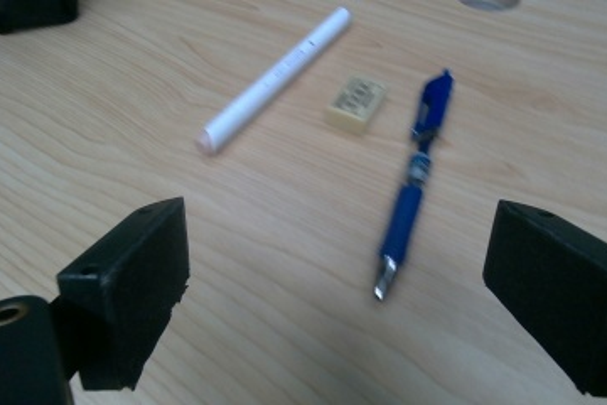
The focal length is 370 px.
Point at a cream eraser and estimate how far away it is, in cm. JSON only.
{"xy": [353, 107], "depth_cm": 19.3}
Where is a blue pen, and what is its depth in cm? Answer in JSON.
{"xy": [437, 88], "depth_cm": 20.4}
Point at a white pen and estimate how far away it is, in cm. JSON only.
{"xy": [253, 98], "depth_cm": 20.1}
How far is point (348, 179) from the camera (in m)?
0.182
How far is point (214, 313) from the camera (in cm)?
14.6
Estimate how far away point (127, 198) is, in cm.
17.7
